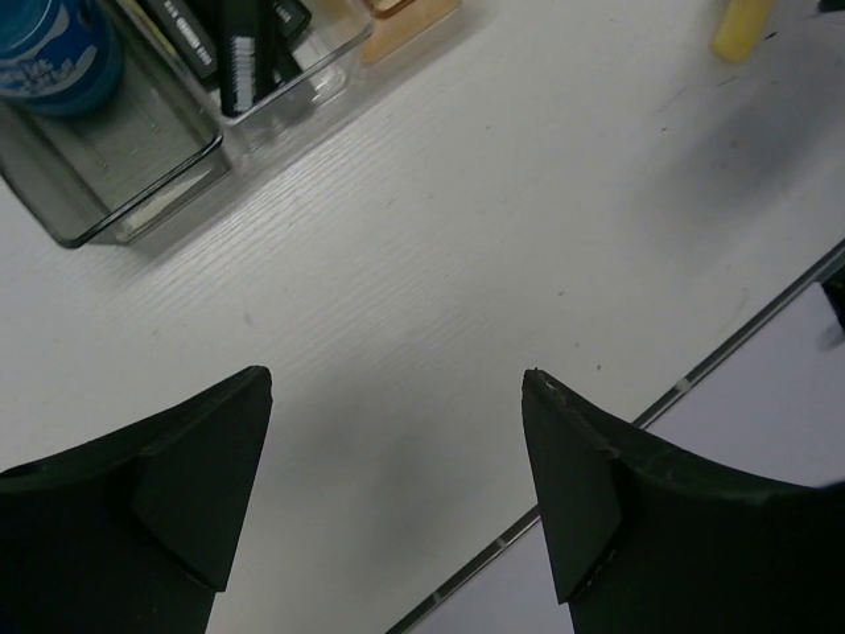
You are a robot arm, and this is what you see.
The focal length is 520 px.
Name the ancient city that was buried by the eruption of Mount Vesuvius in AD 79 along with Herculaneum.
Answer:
Pompeii
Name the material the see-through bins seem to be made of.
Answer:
Clear plastic
What is the depth gap between the gripper fingertips and the dark grey bin @ (119, 185), along the approach direction only? [cm] Roughly is fine. Number only.
Answer:
14
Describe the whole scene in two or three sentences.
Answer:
Two dark gripper fingers reach in from the bottom corners over a mostly empty, slightly marked pale surface. At the upper left are see-through bins, one with a blue item bearing white lettering and another with black items, next to part of a tan object. A yellow object is partly visible at the top right, and a dark strip runs diagonally across the lower right.
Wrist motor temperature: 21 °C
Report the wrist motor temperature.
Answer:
21 °C
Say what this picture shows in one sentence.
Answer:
A pale tabletop seen from above between two dark gripper fingers, with clear plastic bins holding a few items at the upper left.
